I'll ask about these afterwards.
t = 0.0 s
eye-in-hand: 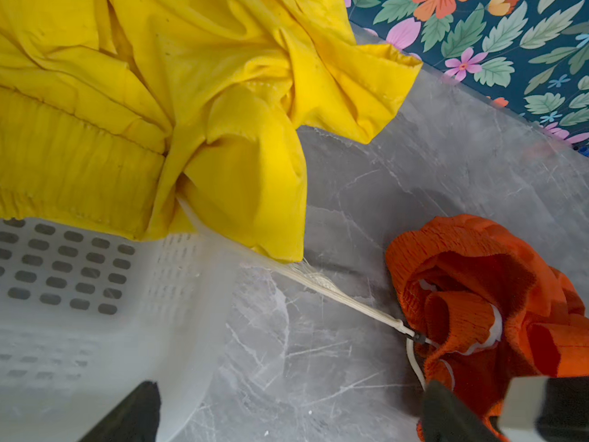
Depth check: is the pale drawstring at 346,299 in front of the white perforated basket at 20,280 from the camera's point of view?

no

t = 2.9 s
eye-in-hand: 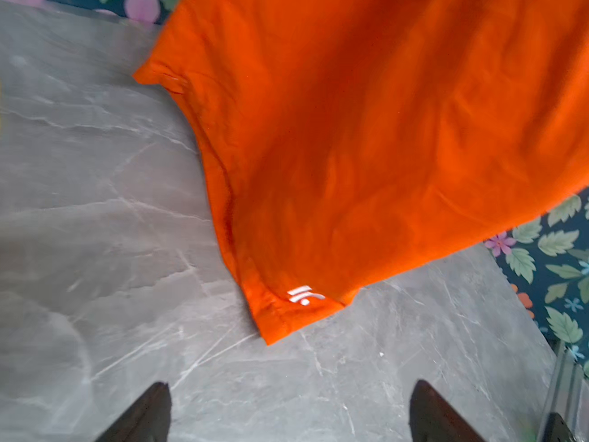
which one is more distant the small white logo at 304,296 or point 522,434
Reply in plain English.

Of the two, the small white logo at 304,296 and point 522,434, the farther is point 522,434.

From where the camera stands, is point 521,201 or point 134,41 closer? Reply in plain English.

Weighing point 521,201 against point 134,41 for camera distance, the nearer is point 521,201.

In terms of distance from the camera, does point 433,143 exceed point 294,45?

no

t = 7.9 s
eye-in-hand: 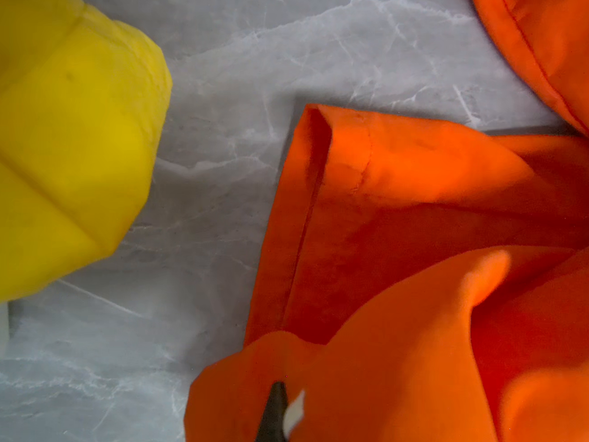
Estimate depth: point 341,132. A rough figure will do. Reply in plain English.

The picture puts point 341,132 at a depth of 14 cm.

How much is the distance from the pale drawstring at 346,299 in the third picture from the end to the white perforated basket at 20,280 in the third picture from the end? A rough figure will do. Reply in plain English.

Measured point to point, the pale drawstring at 346,299 in the third picture from the end and the white perforated basket at 20,280 in the third picture from the end are 24 cm apart.

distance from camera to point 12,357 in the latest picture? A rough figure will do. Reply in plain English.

Judging by eye, point 12,357 in the latest picture is 16 cm from the camera.

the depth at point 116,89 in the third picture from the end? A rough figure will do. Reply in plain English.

Judging by eye, point 116,89 in the third picture from the end is 18 cm from the camera.

